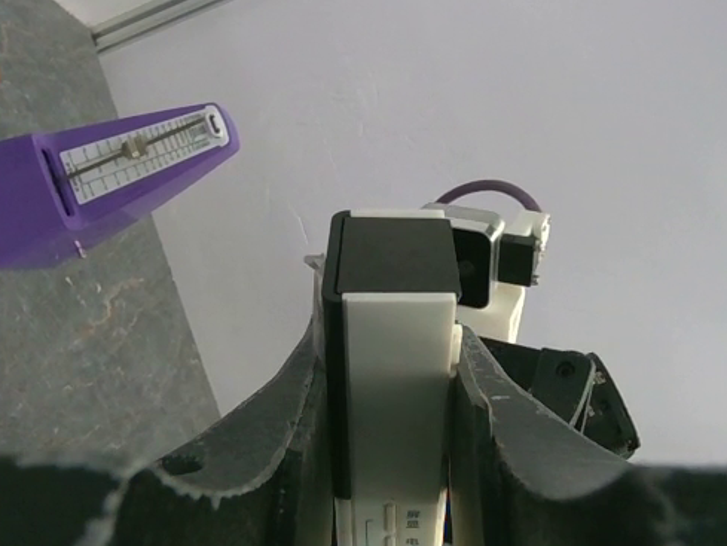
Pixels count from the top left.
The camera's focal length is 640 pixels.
The camera sees the spot at (686, 115) at a depth of 819 mm.
The camera sees the spot at (644, 447) at a depth of 789 mm.
Straight-line distance, the spot at (268, 302) to the spot at (644, 447): 521 mm.
Along the camera's viewing axis, the spot at (153, 491) is 41 mm out.
The distance from the camera to the spot at (692, 545) is 32 mm.
